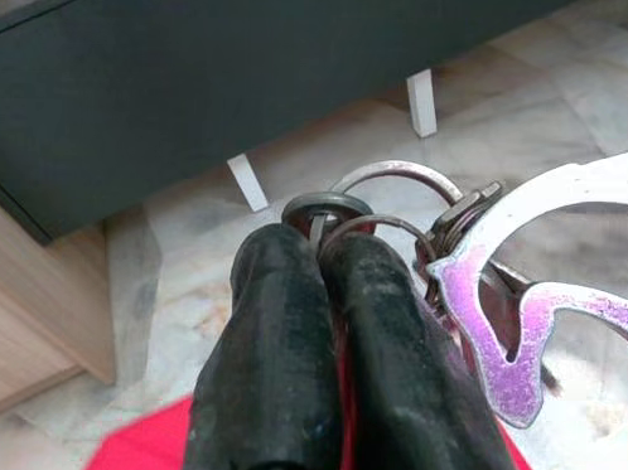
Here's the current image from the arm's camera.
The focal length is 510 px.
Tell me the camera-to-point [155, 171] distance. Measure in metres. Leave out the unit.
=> 0.859
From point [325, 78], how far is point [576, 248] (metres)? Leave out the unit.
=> 0.505
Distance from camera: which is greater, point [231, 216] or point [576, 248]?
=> point [231, 216]
